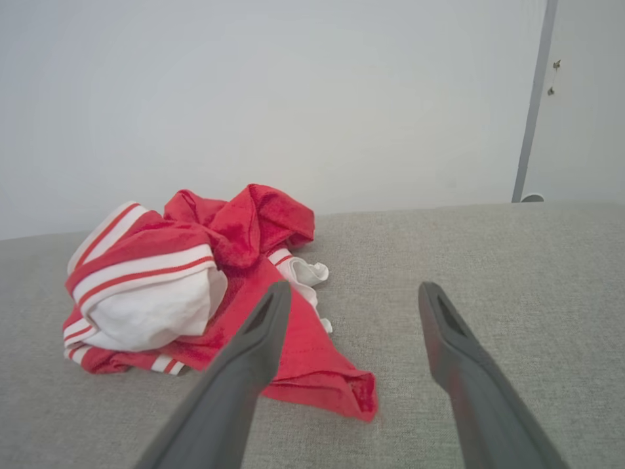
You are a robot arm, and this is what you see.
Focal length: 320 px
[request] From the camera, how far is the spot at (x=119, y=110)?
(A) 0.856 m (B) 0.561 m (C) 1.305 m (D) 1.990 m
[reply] (B)
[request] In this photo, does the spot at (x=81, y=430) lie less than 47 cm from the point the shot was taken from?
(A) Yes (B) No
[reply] (A)
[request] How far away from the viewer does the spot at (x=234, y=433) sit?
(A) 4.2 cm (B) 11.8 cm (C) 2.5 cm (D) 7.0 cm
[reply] (D)
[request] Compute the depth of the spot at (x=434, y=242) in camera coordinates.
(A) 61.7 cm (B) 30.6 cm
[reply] (B)
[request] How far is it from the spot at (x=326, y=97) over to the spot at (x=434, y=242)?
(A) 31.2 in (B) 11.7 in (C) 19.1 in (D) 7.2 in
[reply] (B)
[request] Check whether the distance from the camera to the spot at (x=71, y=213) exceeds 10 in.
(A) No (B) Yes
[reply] (B)
